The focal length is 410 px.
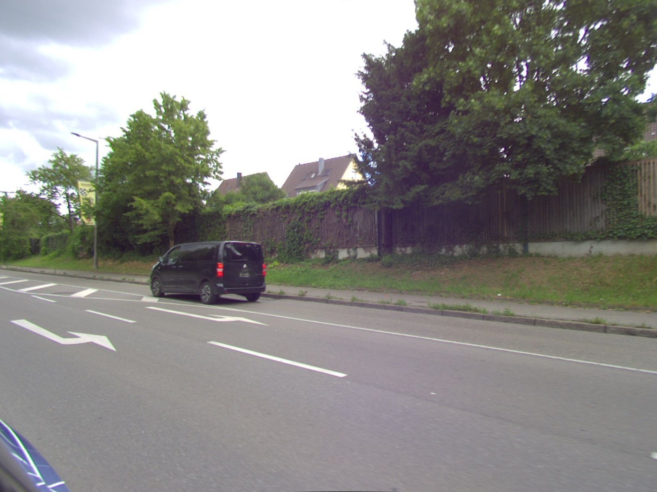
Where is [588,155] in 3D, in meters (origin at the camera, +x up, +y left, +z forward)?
(2.66, -7.83, 11.97)

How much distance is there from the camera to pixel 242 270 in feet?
37.6

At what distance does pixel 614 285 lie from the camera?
36.2ft

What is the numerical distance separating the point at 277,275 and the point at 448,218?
830cm

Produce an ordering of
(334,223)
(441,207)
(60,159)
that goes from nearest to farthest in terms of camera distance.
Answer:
1. (441,207)
2. (334,223)
3. (60,159)

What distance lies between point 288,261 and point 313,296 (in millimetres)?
2266

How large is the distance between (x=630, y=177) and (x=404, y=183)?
24.5 feet

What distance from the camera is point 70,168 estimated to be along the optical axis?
149 feet

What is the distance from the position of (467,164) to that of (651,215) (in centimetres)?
572

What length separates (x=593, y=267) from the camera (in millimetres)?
12203

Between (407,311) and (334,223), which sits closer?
(407,311)

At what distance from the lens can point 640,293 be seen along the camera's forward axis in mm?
10151

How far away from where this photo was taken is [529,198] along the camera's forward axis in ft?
39.1

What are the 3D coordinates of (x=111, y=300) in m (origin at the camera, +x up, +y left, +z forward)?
(-1.74, 7.10, 13.86)

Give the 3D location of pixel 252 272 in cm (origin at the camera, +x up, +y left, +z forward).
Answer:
(-73, 209, 1151)

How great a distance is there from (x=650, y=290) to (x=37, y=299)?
18.7 metres

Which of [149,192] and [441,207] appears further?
[149,192]

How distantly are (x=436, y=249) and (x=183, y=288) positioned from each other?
1007cm

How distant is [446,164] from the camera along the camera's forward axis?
14.4 meters

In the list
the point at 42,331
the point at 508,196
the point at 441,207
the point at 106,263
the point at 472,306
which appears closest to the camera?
the point at 42,331

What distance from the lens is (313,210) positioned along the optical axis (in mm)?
20775

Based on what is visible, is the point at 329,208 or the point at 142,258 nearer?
the point at 329,208

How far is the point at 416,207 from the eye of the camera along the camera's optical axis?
1785cm
